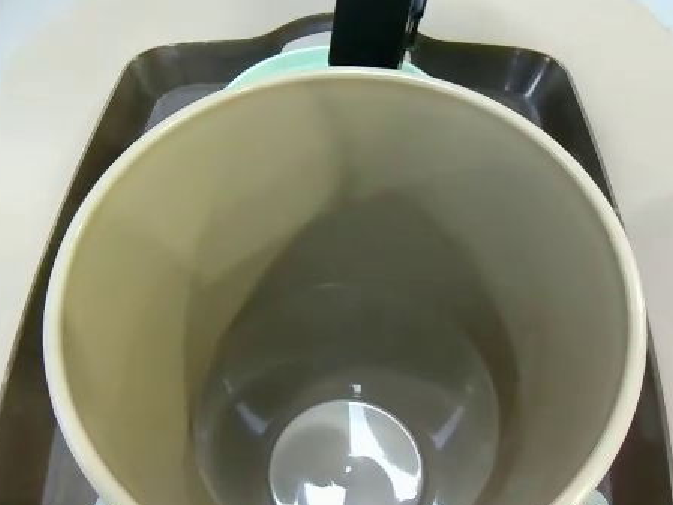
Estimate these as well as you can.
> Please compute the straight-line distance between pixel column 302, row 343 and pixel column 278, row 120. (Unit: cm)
7.7 centimeters
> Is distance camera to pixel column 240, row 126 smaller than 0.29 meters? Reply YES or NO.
YES
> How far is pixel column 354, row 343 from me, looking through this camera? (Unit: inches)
6.8 inches
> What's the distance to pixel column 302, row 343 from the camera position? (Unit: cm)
17.2 centimeters
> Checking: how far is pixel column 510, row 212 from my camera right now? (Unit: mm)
124 millimeters
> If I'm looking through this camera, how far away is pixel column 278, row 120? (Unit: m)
0.123 meters
